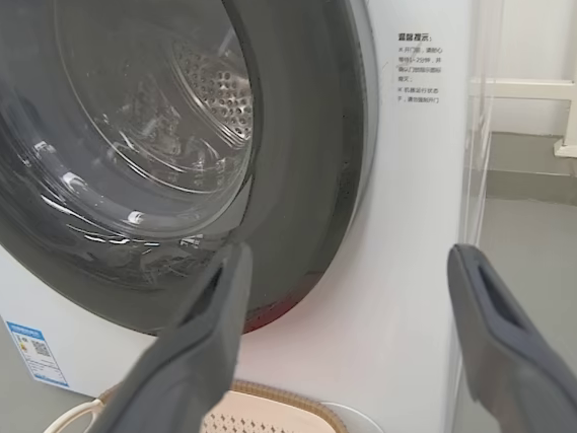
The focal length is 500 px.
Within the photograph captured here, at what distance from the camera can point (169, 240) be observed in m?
0.507

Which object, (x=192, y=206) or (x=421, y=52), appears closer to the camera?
(x=421, y=52)

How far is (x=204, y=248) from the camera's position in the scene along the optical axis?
471 millimetres

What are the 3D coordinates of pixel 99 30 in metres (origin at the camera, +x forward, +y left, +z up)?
(0.484, 0.177, 0.174)

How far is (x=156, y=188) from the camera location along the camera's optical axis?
53.8 centimetres

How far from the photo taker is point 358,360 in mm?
485

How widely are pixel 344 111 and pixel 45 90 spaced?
1.242ft

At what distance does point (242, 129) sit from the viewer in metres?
0.448

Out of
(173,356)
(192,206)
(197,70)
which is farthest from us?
(192,206)

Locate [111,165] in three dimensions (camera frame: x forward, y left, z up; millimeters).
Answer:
(557, 191, 54)

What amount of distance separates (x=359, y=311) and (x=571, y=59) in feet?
3.425

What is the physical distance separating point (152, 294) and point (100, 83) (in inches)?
8.56

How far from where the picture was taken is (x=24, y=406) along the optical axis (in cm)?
77.4

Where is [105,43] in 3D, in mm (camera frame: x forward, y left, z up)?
(488, 173, 164)

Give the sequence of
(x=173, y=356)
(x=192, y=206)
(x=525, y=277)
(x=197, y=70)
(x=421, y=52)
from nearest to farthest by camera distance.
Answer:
1. (x=173, y=356)
2. (x=421, y=52)
3. (x=197, y=70)
4. (x=192, y=206)
5. (x=525, y=277)

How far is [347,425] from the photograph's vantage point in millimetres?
536

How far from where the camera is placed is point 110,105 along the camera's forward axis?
52.5cm

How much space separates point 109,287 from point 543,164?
40.59 inches

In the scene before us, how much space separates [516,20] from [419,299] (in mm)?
1025

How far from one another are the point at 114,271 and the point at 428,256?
319 millimetres

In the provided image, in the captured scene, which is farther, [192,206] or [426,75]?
[192,206]

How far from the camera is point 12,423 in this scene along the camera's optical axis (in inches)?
29.48

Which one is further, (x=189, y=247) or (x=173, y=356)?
(x=189, y=247)
